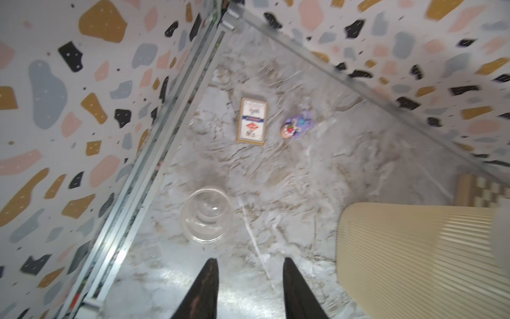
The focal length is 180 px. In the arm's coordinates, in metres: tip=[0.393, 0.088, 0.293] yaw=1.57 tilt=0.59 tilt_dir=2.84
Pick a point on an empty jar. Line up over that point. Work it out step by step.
Empty jar: at (206, 218)
Where the gripper would land: (225, 205)
Error right in the picture ~ -0.038 m
Error up in the picture ~ -0.024 m
Picture right, in the arm's axes = (cos(yaw), sin(yaw)) = (cos(1.57), sin(1.57)) = (0.001, 1.000)
Picture up, in the arm's axes = (-sin(yaw), cos(yaw)) = (-1.000, 0.001)
Move = error right * picture right + error up * picture up = -0.038 * (0.001, 1.000) + (-0.024) * (-1.000, 0.001) = (0.024, -0.038) m
New position = tip + move = (0.393, 0.088) + (0.024, -0.038) = (0.417, 0.050) m
Distance to move = sqrt(0.024**2 + (-0.038)**2) = 0.045 m
Lined up already (within 0.02 m)? 0.045 >= 0.02, so no
